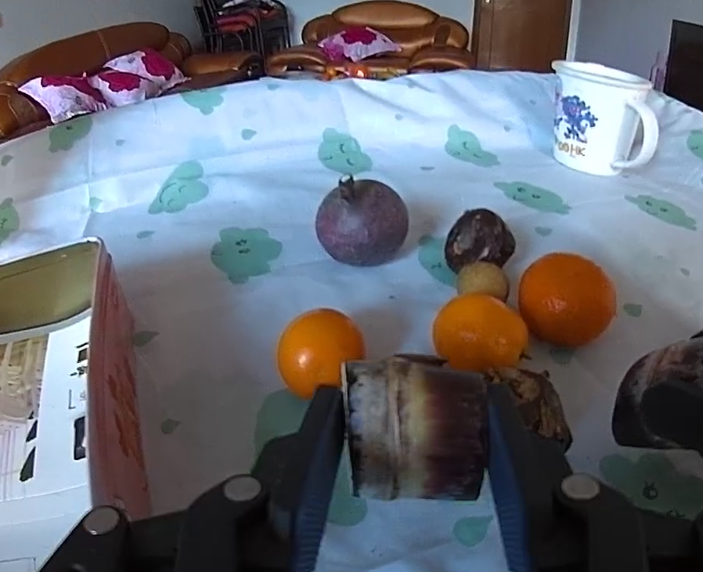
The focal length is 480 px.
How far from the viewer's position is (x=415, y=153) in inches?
16.90

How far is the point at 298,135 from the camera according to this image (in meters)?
0.420

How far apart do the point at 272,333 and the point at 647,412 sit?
0.167 m

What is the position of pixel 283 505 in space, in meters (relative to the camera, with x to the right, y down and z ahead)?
(-0.013, 0.038, 0.077)

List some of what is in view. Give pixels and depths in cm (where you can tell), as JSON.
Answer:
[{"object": "purple pomegranate", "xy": [361, 221], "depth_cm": 25.1}, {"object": "dark brown fruit", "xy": [478, 239], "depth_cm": 25.0}, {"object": "white mug", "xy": [598, 117], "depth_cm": 36.8}, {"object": "small longan", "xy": [482, 282]}]

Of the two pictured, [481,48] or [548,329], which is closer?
[548,329]

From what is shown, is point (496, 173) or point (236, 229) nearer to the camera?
point (236, 229)

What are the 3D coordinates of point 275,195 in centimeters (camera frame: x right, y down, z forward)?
(-5.8, -6.8, 35.9)

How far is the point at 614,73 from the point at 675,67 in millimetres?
1695

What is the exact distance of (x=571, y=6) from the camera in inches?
134.69

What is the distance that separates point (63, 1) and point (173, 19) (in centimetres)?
133.5

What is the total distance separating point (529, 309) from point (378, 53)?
344.1cm

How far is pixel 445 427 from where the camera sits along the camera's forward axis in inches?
4.18

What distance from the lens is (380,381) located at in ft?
0.371

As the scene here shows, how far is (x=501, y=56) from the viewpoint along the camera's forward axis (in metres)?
3.808

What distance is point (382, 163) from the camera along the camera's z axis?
0.413m

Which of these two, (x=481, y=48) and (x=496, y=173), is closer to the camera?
(x=496, y=173)

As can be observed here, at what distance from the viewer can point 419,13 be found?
341.9 centimetres
